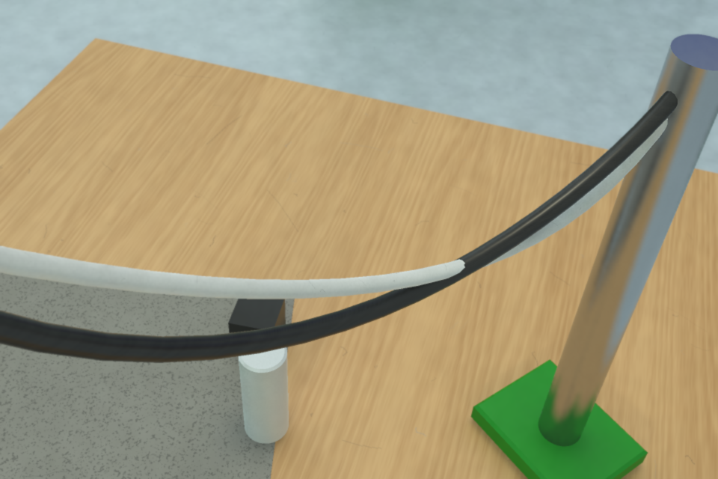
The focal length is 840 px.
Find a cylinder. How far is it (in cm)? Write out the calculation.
Pixel: (265, 394)
Endpoints: (242, 398), (287, 394)
Apparent size = √((287 − 242)² + (398 − 394)²) = 45 px
Physical size ≈ 2.5 cm
Depth = focal length × physical size / apparent size = 840 × 2.5 / 45 = 46.7 cm
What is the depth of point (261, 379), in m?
0.46
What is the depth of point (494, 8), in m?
2.20
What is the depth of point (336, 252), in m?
0.62
